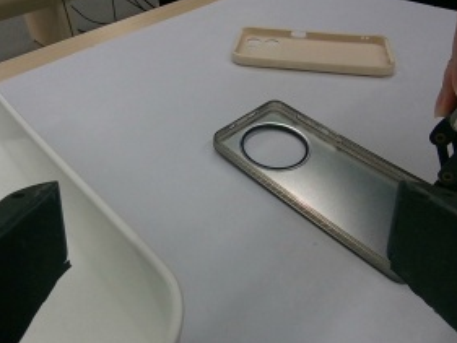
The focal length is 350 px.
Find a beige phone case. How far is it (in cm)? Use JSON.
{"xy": [313, 51], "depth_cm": 40.5}
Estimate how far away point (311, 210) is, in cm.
24.3
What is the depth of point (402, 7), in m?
0.488
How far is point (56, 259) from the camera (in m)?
0.088
